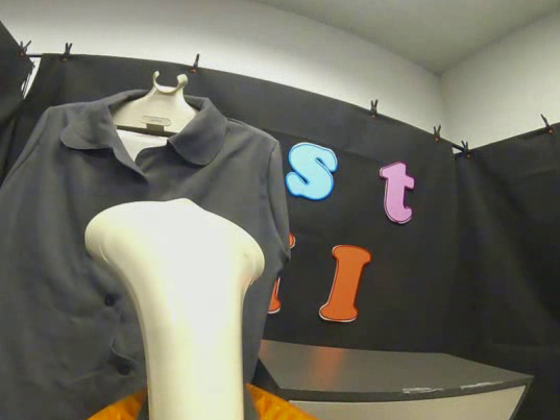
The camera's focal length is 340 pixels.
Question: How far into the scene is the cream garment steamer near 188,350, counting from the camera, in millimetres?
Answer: 104 millimetres

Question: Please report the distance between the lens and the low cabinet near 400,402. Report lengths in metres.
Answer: 0.395 metres

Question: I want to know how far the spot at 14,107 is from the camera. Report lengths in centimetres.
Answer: 105.6 centimetres

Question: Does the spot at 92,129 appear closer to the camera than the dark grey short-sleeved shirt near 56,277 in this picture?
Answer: No

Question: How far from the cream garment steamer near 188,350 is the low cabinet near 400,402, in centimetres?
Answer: 44.1 centimetres

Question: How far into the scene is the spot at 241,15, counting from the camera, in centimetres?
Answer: 232.7 centimetres

